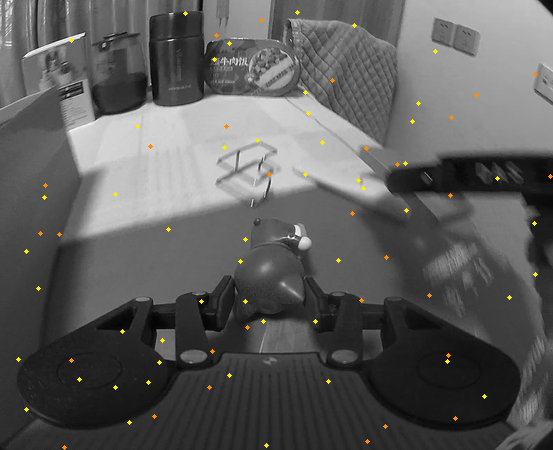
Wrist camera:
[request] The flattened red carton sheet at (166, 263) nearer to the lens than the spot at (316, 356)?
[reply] no
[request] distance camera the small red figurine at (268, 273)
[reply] 13.5 cm
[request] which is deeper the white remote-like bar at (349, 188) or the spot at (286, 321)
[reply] the white remote-like bar at (349, 188)
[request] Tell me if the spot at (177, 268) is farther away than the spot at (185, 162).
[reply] no
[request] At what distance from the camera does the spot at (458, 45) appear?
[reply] 48.4 cm
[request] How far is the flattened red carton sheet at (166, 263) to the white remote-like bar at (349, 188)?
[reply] 19.9 cm
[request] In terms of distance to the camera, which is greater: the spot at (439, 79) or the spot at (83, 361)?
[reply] the spot at (439, 79)
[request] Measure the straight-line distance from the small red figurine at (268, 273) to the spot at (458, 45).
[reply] 87.8 cm
